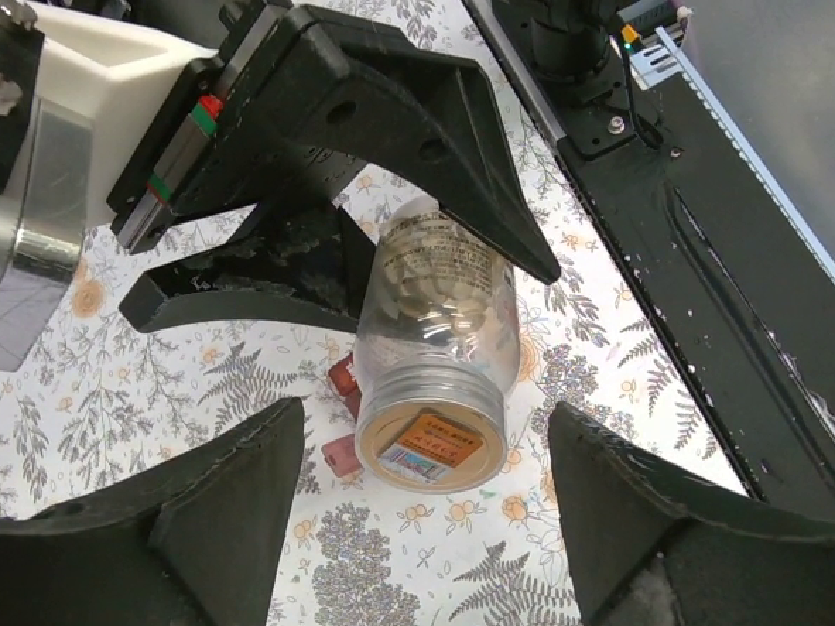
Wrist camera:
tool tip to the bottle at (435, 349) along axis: 0.5in
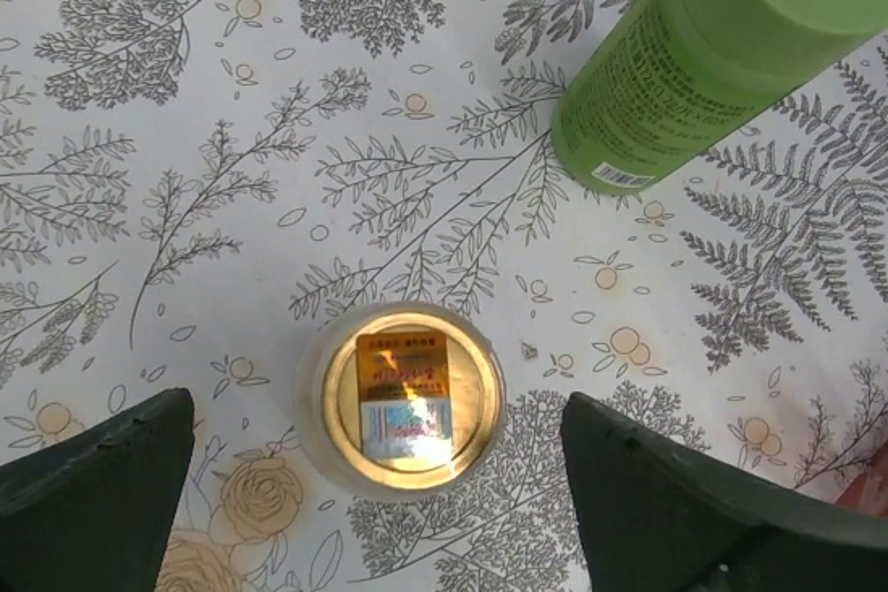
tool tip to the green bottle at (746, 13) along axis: 2.4in
